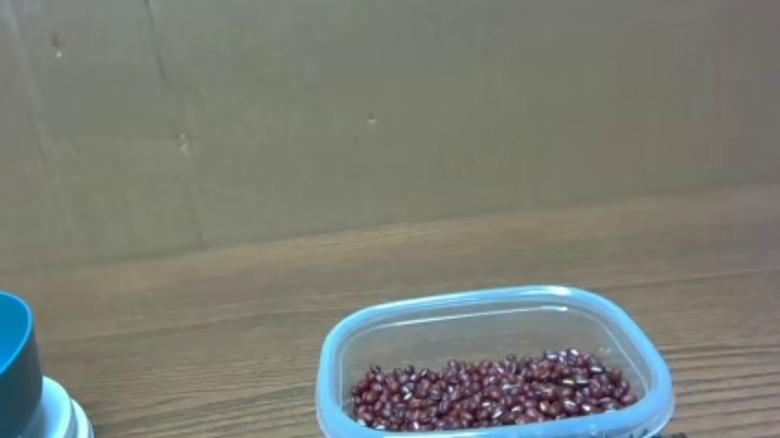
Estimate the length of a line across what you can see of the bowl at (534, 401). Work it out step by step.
Real size ≈ 15.0 cm
Edges: (322, 428), (669, 385)
Size in the image = √((669 - 322)² + (428 - 385)²) = 350 px
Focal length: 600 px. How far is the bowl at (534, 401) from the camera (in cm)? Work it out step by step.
Depth = focal length · real size / size in the image = 600 · 15.0 / 350 = 25.7 cm
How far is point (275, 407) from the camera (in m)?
0.396
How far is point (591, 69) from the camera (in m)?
0.559
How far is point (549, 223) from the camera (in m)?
0.577
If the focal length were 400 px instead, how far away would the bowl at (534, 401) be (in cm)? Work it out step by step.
Depth = focal length · real size / size in the image = 400 · 15.0 / 350 = 17.1 cm
